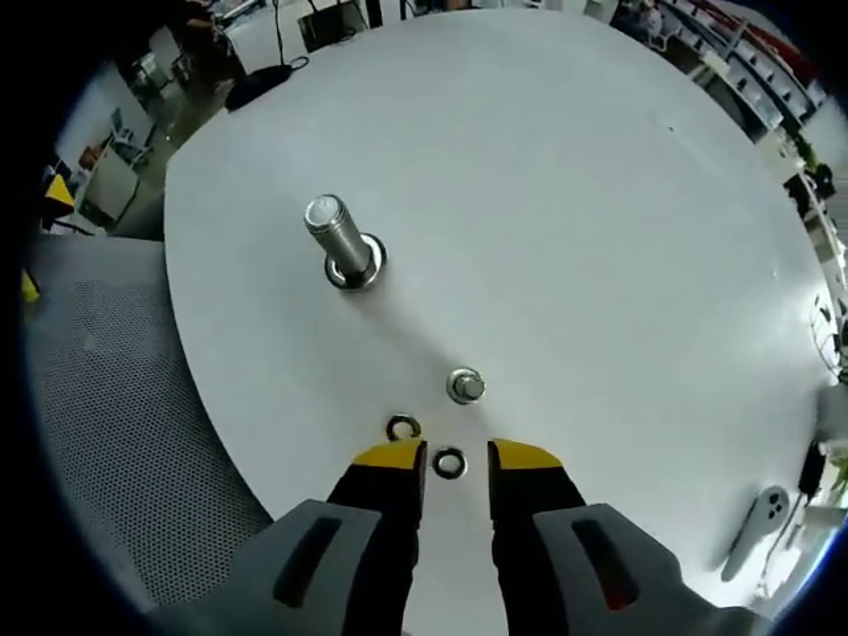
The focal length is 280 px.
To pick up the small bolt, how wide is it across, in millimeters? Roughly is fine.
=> Roughly 21 millimetres.
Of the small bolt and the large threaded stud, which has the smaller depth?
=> The large threaded stud.
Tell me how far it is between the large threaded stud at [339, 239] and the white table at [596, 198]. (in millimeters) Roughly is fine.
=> Roughly 191 millimetres.
